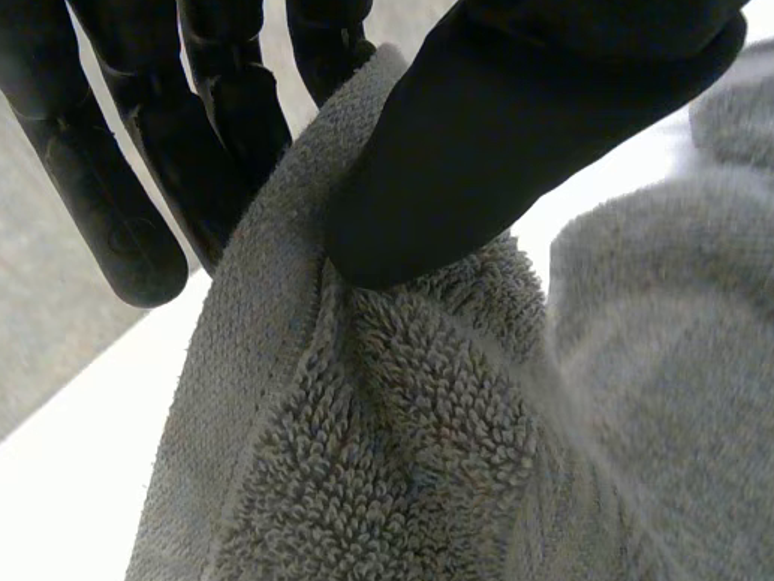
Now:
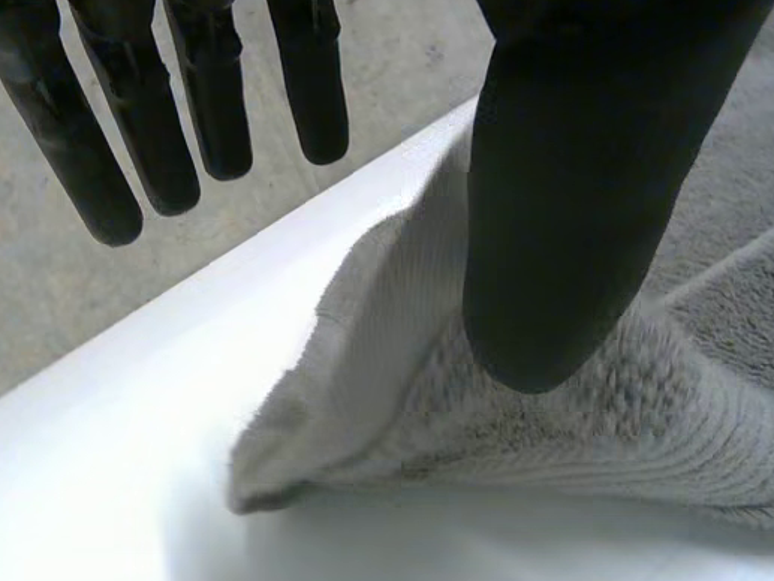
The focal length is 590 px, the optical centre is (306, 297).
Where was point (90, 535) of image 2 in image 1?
out of view
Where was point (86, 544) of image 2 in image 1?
out of view
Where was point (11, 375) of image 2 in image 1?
out of view
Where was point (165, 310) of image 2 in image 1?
[16, 456]
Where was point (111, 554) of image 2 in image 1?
out of view
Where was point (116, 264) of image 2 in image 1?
out of view
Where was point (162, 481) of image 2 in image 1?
out of view
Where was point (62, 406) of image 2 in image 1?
out of view
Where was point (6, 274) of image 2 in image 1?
out of view
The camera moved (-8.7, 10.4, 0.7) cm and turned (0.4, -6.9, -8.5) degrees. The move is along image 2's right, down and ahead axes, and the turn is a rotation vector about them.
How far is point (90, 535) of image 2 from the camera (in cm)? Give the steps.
In image 1: out of view, so can't triangulate
Estimated depth ~ 30.5 cm
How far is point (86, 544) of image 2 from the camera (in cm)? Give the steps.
In image 1: out of view, so can't triangulate
Estimated depth ~ 30.0 cm
